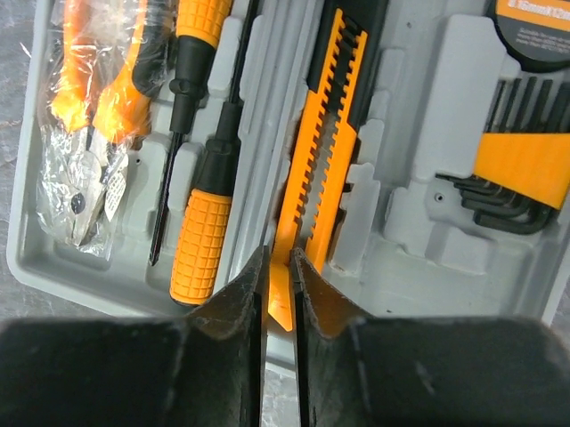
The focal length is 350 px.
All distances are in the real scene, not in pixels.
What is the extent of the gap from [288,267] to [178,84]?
0.097 m

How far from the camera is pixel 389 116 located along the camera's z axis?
14.9 centimetres

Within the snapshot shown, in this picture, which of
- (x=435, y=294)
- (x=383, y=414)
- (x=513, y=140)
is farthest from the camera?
(x=435, y=294)

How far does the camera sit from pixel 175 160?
6.46 inches

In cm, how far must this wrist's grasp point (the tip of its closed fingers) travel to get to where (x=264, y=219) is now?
1.8

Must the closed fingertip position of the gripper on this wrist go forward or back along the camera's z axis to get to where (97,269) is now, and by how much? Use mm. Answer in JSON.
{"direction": "forward", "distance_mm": 40}

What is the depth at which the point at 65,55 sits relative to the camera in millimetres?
164

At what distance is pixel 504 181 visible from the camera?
0.449 feet

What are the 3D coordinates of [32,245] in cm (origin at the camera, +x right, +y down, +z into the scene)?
(-13.6, 1.6, 18.7)

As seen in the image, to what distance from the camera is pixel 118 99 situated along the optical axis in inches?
6.37

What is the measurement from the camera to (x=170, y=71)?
0.544 feet

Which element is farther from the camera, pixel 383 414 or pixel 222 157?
pixel 222 157

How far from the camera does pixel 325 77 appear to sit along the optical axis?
0.470 ft

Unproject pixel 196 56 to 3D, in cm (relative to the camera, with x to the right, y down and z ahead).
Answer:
(-3.9, -7.1, 15.6)

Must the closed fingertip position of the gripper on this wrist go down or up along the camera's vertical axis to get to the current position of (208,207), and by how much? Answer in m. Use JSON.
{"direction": "up", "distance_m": 0.021}

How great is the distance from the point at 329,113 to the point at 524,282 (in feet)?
0.375

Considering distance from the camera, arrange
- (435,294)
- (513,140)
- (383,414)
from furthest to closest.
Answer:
(435,294), (513,140), (383,414)

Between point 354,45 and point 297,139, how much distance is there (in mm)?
45

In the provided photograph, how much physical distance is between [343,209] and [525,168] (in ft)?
0.238

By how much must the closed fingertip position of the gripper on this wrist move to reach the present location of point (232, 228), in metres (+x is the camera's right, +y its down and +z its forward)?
(-0.020, -0.012, 0.007)

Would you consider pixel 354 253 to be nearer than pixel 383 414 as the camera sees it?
No

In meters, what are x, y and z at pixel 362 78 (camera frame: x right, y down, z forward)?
(0.032, -0.056, 0.143)

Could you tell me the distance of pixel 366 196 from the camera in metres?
0.150

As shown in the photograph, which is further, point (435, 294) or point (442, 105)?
point (435, 294)

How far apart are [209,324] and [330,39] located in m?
0.122

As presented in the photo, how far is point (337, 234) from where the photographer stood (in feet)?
0.511

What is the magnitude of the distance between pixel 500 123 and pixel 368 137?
5.2 cm
